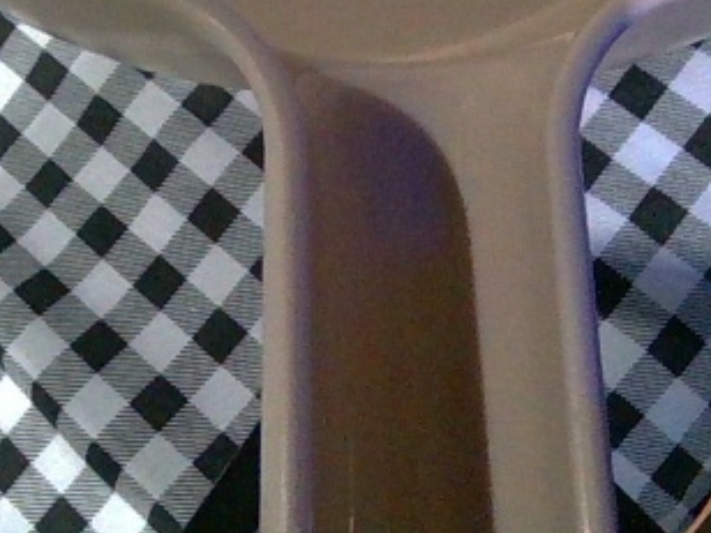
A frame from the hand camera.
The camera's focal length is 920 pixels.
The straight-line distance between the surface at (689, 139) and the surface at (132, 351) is 135 millimetres.
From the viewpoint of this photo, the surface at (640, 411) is 201 millimetres away.
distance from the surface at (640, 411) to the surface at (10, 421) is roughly 145 millimetres
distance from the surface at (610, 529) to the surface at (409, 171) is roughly 41 millimetres
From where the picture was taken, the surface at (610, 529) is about 75 millimetres away.
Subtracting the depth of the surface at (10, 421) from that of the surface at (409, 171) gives -121 millimetres.
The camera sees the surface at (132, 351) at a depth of 214 millimetres.
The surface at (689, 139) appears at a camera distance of 205 millimetres.
